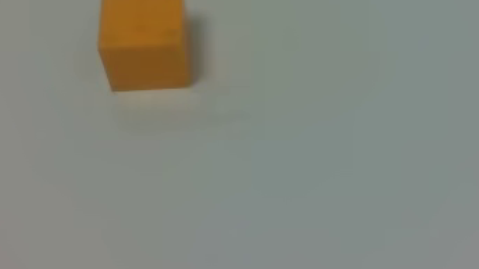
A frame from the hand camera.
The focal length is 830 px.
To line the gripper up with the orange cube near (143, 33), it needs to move 51 mm to the left.
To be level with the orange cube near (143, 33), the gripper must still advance 250 mm.
